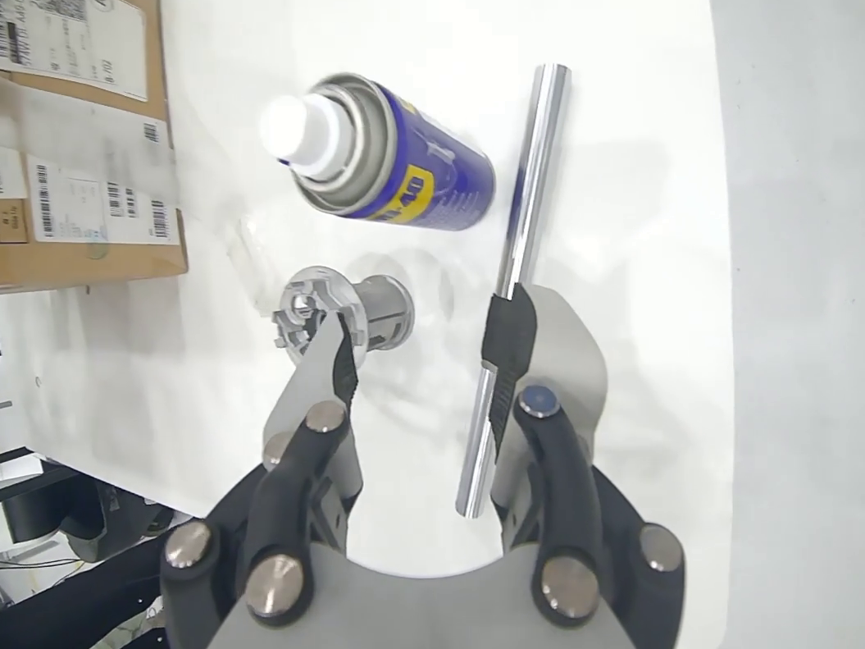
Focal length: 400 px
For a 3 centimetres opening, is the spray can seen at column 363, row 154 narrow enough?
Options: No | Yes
No
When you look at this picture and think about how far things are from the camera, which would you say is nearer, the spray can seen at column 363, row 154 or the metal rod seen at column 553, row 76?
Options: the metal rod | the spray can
the spray can
